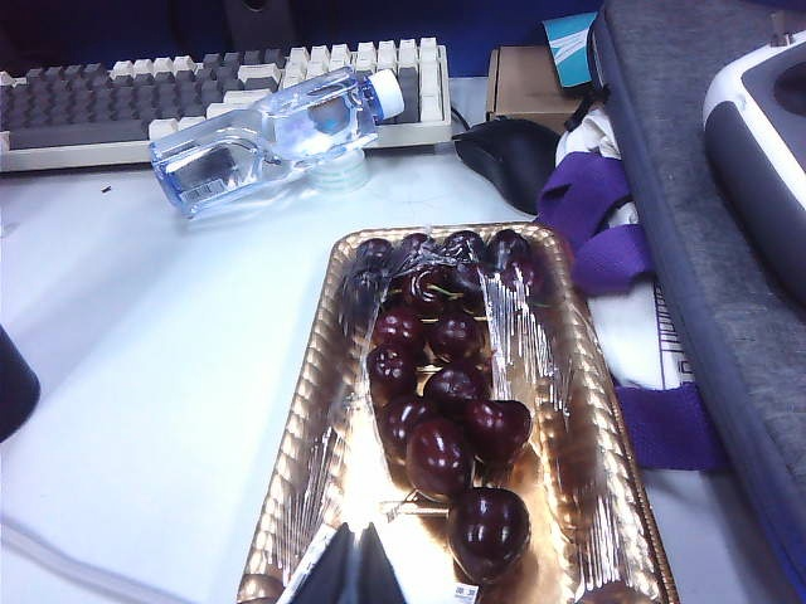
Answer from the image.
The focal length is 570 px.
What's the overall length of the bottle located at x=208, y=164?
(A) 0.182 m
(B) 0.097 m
(A)
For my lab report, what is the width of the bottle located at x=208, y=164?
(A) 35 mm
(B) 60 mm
(B)
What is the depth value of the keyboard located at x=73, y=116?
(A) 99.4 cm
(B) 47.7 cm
(B)
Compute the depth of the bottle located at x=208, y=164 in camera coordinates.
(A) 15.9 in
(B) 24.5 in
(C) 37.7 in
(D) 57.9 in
(A)
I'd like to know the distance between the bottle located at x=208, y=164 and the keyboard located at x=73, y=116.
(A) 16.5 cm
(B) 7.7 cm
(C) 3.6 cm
(A)
